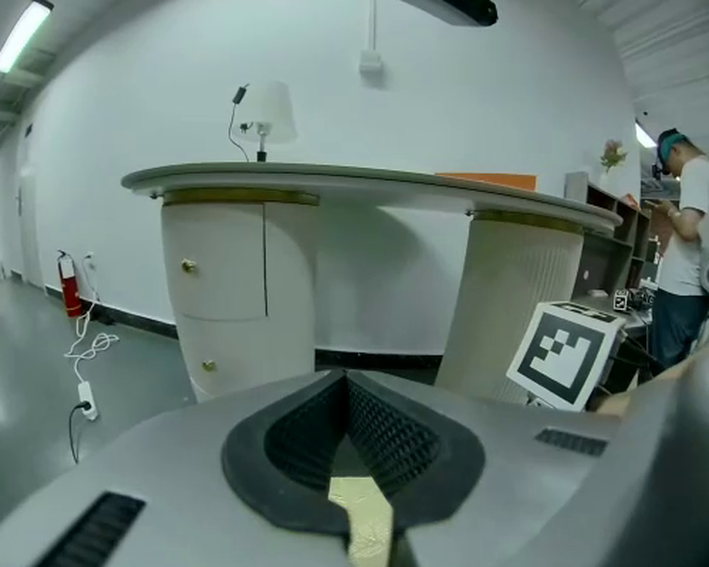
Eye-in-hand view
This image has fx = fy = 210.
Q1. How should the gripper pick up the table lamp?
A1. Grip it gently by its stem or base rather than the shade, and watch for the cord.

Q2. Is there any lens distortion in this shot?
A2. Yes, it has a strong fisheye look, with straight edges bending into curves.

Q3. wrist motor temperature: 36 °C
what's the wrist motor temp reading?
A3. 36 °C

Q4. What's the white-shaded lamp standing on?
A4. the desk top

Q5. the spot at (x=162, y=395) vs the spot at (x=526, y=260), which is further away
A5. spot at (x=162, y=395)

